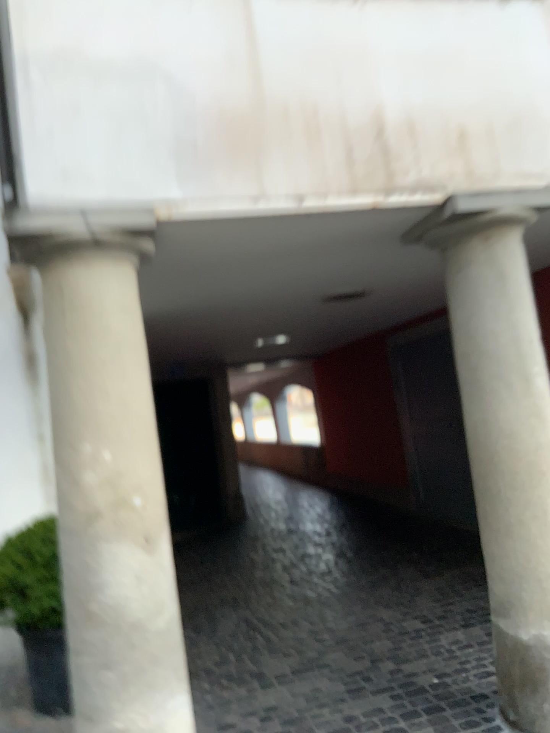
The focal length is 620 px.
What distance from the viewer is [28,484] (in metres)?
4.04

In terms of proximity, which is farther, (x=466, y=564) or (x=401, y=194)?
(x=466, y=564)

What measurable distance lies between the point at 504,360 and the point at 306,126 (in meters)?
1.23

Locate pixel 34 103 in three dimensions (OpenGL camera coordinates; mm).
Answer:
(-836, 892, -2154)

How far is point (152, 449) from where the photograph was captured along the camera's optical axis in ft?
7.29

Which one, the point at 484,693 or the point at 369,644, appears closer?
the point at 484,693

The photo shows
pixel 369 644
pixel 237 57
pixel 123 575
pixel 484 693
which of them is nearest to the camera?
pixel 123 575

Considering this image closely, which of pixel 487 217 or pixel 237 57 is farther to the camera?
pixel 487 217

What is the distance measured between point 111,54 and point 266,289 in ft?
6.81

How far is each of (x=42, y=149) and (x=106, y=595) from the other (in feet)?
5.03

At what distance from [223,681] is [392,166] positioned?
8.67 ft

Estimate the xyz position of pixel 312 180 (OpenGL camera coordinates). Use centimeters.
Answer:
(15, 69, -238)

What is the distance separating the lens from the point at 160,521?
7.11 feet

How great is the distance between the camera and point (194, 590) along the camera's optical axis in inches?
185

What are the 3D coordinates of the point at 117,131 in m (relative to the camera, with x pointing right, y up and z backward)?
(-0.56, 0.81, -2.21)

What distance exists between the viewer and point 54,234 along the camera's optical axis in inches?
83.2

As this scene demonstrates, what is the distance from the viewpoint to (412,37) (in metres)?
2.55

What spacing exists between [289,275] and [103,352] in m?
1.86

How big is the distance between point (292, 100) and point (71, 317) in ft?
3.89

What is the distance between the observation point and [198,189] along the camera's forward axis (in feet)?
7.40

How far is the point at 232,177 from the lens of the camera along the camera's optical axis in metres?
2.30

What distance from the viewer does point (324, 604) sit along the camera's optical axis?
4109mm

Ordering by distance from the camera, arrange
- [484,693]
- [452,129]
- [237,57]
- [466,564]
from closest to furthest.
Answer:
[237,57], [452,129], [484,693], [466,564]
